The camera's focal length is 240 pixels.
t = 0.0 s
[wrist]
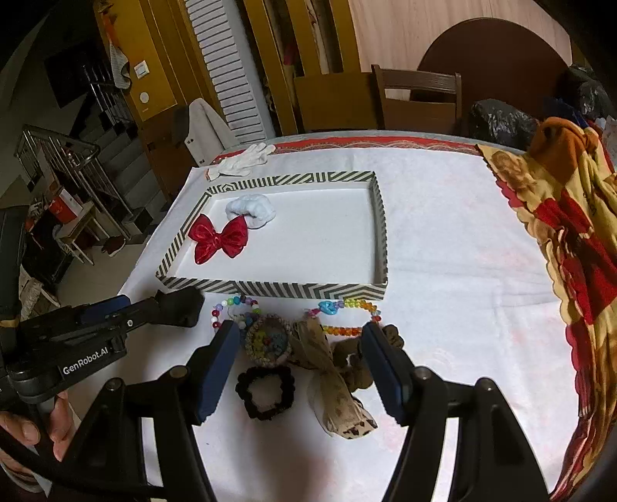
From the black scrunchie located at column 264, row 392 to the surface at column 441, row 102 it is 1.186 meters.
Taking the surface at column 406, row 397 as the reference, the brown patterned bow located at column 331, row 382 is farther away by 0.125 meters.
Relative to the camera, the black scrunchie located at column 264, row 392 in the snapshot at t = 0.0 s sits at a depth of 0.221 meters.
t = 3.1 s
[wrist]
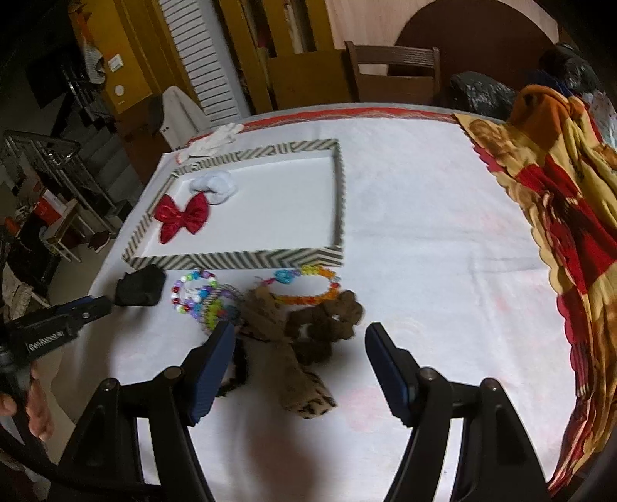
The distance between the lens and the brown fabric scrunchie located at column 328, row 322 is 0.198 meters.
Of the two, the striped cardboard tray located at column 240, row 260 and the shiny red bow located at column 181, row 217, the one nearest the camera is the striped cardboard tray.
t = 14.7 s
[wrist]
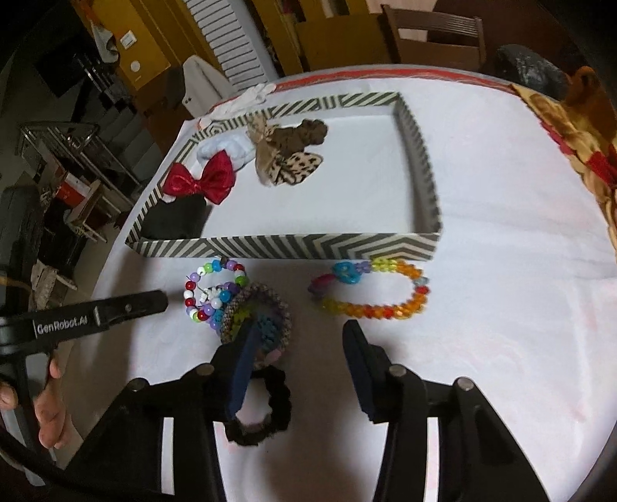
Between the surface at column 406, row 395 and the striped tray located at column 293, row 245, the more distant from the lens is the striped tray located at column 293, row 245.
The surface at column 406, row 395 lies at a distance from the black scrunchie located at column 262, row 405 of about 0.116 meters.
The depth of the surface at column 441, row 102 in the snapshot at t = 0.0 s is 0.711 meters.
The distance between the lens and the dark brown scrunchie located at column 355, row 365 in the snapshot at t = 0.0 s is 0.211 meters.
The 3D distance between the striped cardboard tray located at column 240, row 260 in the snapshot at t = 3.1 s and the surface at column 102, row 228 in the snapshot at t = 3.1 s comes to 2.575 meters.
